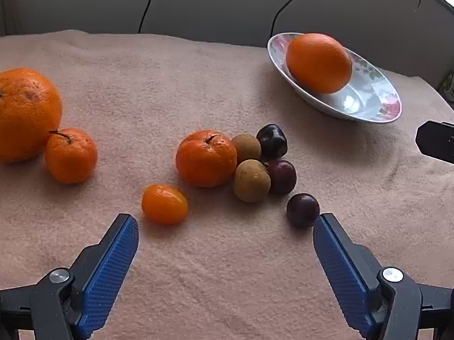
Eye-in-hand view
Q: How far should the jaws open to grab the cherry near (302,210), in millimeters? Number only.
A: 23
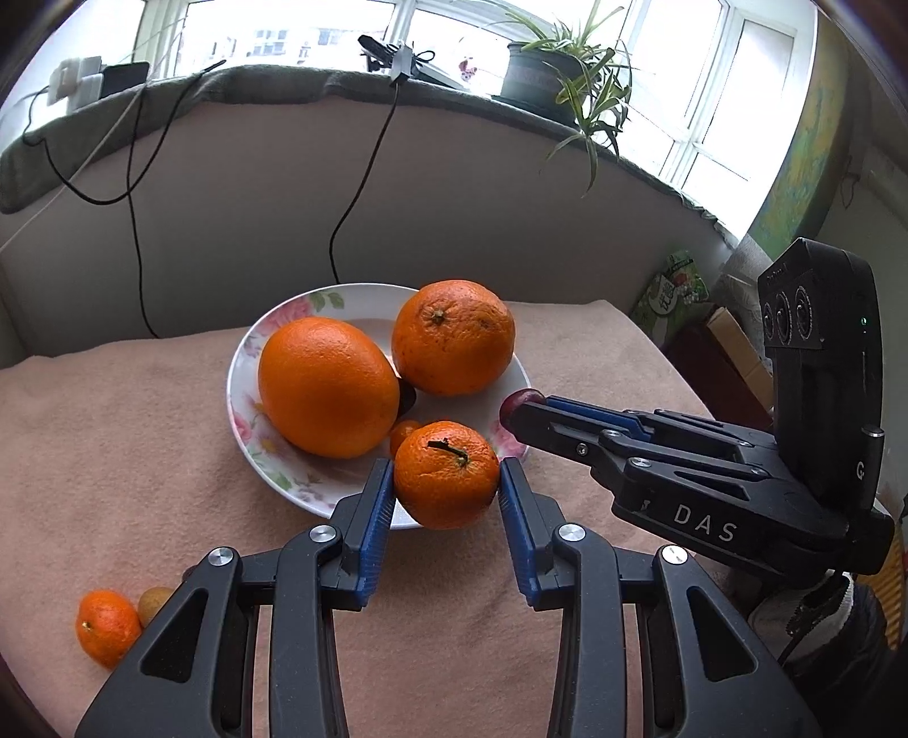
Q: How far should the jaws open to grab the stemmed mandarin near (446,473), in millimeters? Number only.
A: 34
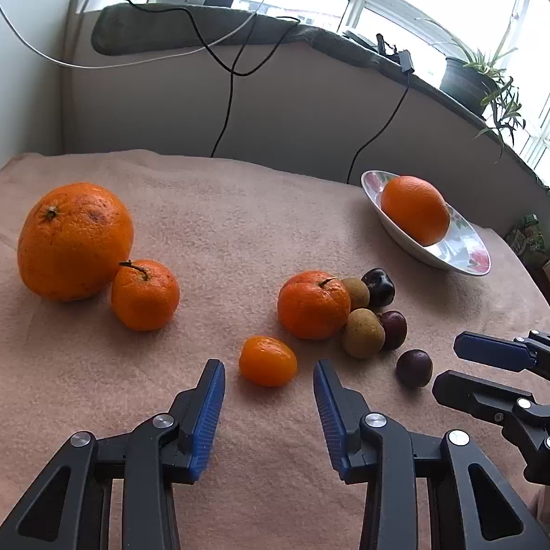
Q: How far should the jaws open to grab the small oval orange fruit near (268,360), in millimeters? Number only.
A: 29
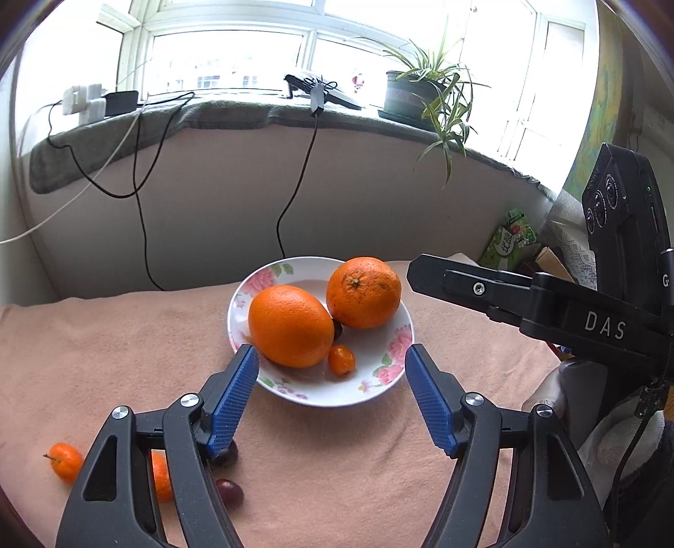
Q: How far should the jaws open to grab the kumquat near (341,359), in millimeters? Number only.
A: 24
